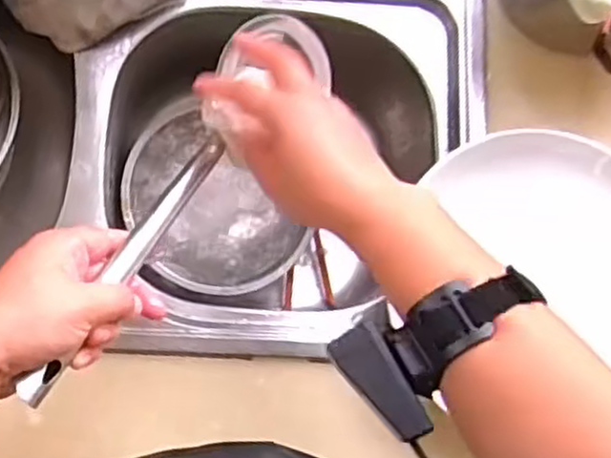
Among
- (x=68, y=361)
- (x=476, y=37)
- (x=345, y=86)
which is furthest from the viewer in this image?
(x=345, y=86)

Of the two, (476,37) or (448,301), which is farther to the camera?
(476,37)

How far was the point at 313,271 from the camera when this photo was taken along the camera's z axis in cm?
77.1

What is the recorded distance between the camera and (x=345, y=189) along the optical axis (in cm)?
44.0

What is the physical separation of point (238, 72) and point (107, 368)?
25.2 centimetres

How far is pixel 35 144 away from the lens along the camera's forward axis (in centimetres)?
78.1

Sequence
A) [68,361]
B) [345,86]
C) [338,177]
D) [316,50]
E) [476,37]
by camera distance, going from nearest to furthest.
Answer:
1. [68,361]
2. [338,177]
3. [316,50]
4. [476,37]
5. [345,86]

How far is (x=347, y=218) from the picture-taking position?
0.436 m

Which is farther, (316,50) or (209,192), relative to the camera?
(209,192)

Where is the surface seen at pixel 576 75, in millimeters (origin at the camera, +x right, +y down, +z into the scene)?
(239, -135, 732)

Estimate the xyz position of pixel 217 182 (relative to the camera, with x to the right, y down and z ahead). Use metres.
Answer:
(-0.088, -0.045, 0.737)

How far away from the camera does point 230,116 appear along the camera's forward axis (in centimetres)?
51.3

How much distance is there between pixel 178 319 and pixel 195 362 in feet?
0.130

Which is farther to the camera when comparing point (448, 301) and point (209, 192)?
point (209, 192)

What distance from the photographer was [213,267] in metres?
0.713

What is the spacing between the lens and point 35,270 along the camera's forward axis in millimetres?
377

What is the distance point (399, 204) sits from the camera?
429mm

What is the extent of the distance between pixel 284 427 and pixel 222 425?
1.97 inches

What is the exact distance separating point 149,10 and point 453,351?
41.0 cm

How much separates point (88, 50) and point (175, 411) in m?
0.315

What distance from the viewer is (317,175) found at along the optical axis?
0.447m

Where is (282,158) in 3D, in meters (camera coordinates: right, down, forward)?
(-0.015, -0.042, 0.458)

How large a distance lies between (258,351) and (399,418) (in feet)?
0.667
